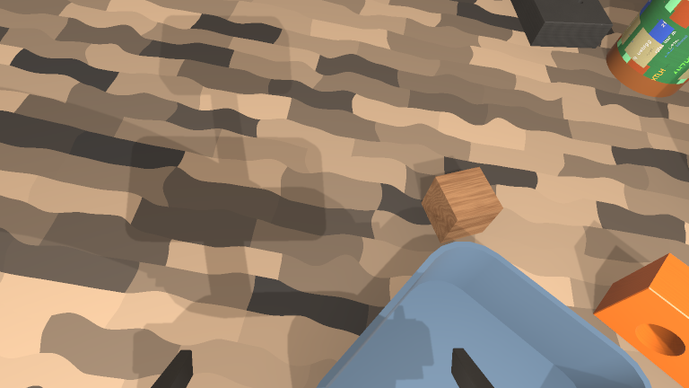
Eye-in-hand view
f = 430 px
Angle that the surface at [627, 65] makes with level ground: 89 degrees
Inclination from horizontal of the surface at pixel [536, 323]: 90 degrees
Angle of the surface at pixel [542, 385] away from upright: 90 degrees
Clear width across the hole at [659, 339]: 23 millimeters
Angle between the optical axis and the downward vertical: 33 degrees
